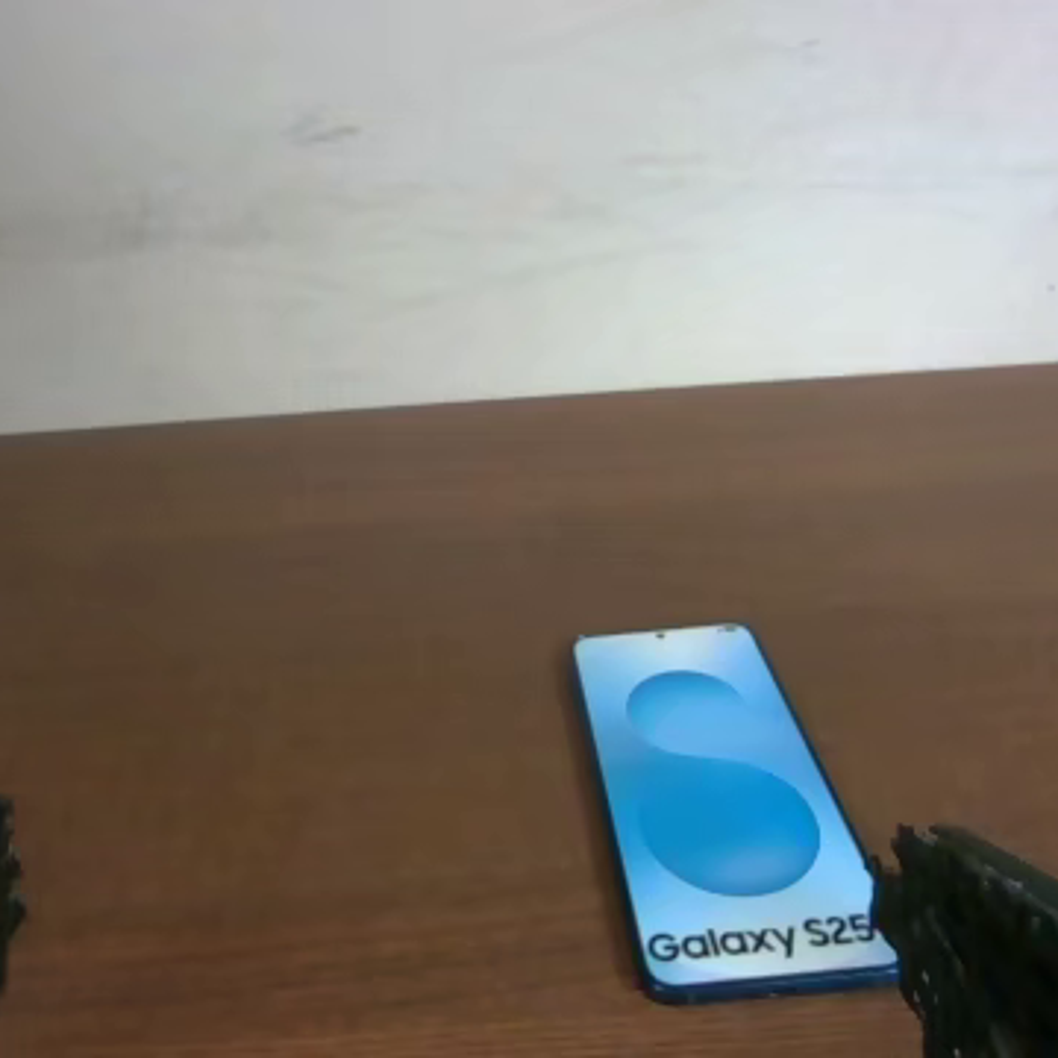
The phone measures 7.4cm across.
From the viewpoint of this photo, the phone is 30.2cm away.
